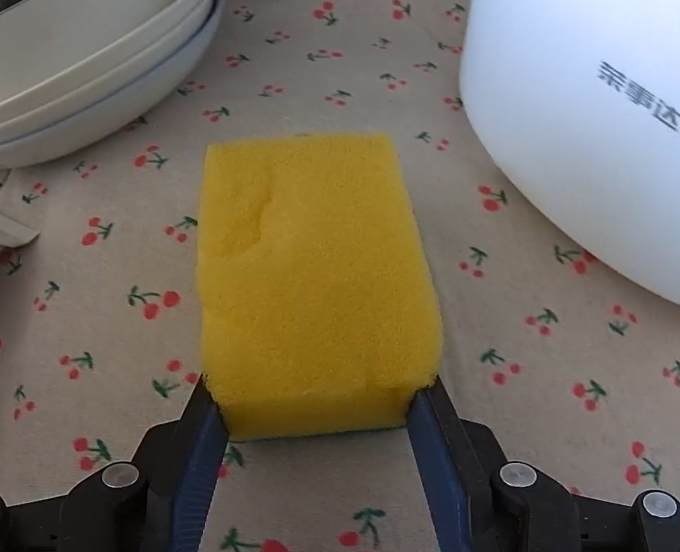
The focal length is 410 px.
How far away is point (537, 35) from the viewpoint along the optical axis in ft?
0.365

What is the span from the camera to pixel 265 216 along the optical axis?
121 mm

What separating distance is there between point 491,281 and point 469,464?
9.1cm

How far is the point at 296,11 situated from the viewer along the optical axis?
0.878 feet

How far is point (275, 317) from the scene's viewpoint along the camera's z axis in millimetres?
108

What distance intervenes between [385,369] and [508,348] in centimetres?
6.2

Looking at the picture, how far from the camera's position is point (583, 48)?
0.327ft

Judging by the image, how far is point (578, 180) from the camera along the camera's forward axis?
12.4 cm

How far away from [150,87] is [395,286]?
0.517 ft

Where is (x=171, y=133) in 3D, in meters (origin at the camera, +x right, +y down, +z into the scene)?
(-0.082, -0.069, 0.203)

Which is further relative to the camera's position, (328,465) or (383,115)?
(383,115)

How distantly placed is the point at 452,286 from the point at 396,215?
0.158ft

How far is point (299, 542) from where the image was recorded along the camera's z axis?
0.111 m

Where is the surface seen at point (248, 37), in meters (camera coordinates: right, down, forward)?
(-0.056, -0.147, 0.251)

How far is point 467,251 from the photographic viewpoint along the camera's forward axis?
0.166 m

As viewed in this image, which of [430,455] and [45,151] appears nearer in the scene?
[430,455]

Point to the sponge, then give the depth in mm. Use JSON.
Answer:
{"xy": [313, 281], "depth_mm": 112}

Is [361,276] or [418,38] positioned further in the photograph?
[418,38]
